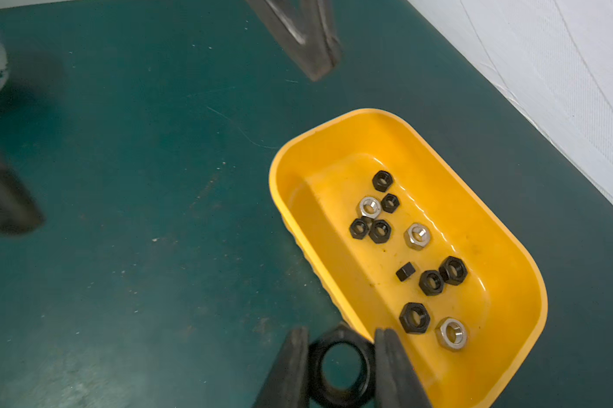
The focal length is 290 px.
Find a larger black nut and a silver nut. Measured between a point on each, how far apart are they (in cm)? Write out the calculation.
Larger black nut: pixel (383, 180), depth ~ 35.4 cm
Silver nut: pixel (450, 332), depth ~ 28.4 cm
Offset in the image plane ~ 14.8 cm
Depth offset = 35.4 - 28.4 = 7.0 cm
Distance = sqrt(offset in the image plane**2 + depth offset**2) = sqrt(14.8**2 + 7.0**2) = 16.4 cm
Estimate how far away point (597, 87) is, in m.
0.392
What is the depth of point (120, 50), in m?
0.400
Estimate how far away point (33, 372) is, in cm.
21.6
